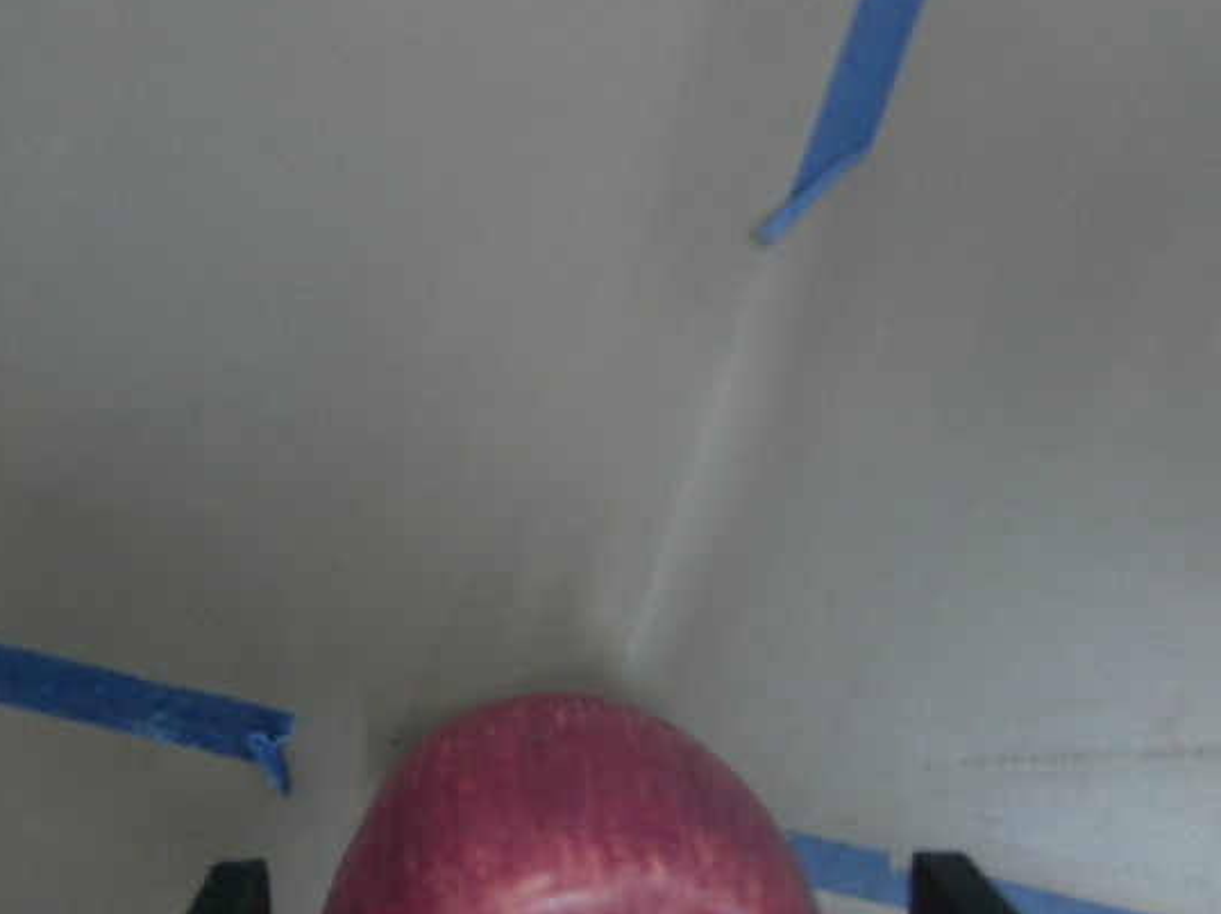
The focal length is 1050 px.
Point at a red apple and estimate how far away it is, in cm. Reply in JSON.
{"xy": [563, 874], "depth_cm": 12.9}
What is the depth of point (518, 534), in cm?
17.1
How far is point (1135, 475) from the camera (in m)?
0.180
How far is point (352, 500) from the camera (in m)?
0.168
